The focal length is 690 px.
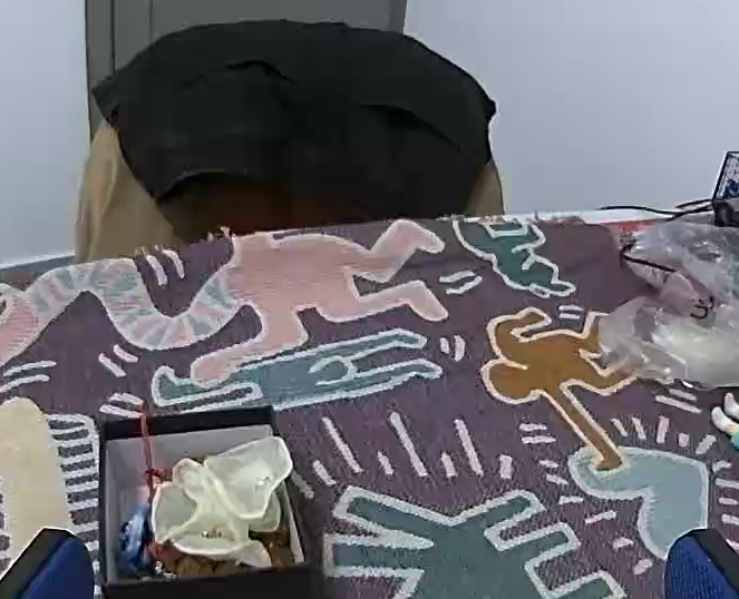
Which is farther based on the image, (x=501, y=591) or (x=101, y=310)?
(x=101, y=310)

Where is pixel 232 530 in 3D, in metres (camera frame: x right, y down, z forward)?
(-0.070, 0.117, 0.331)

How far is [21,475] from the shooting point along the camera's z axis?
398 mm

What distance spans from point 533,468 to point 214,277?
0.31m

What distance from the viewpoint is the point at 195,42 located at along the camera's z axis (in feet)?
2.54

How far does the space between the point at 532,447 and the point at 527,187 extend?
1.15 m

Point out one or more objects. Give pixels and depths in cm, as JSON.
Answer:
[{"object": "white crumpled pouch", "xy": [221, 498], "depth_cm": 33.9}]

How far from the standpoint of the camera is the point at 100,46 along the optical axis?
155.4cm

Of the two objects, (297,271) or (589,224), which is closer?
(297,271)

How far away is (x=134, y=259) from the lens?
568 millimetres

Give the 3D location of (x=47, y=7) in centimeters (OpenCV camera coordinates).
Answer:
(-78.6, -72.5, 144.2)

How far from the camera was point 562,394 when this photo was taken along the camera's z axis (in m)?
0.53

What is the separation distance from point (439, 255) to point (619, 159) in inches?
30.45

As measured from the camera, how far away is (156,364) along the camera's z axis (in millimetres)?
507

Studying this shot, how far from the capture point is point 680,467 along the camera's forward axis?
46.8 centimetres

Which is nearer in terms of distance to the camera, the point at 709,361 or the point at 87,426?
the point at 87,426

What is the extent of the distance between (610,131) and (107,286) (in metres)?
1.05

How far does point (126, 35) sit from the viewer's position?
1.57 m
